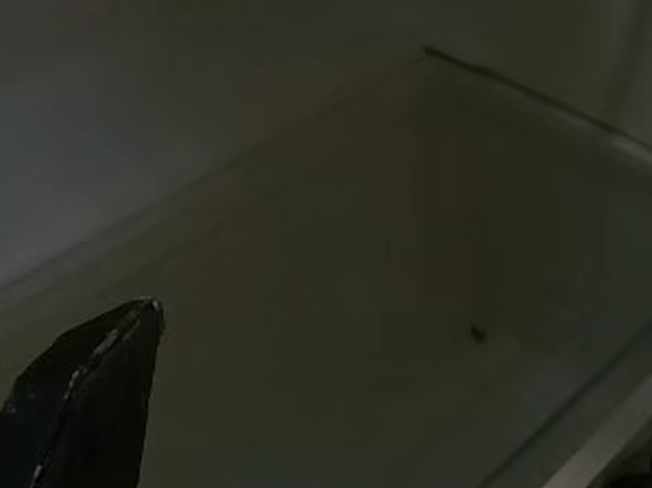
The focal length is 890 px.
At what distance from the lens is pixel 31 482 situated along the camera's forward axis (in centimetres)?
7.3

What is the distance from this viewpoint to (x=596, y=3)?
0.447 m

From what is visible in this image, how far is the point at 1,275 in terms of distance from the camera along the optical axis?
0.465 meters

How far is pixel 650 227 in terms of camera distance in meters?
0.482

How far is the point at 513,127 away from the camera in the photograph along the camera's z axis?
52.6 centimetres

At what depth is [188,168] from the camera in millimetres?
513
